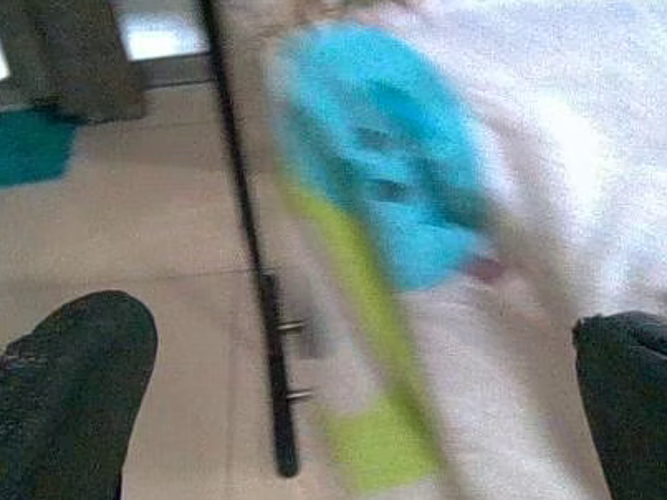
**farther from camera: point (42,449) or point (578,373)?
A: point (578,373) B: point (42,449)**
A

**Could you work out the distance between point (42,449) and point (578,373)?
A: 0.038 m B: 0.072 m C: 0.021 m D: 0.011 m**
B

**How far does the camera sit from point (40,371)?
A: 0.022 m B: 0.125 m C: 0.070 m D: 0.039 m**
C

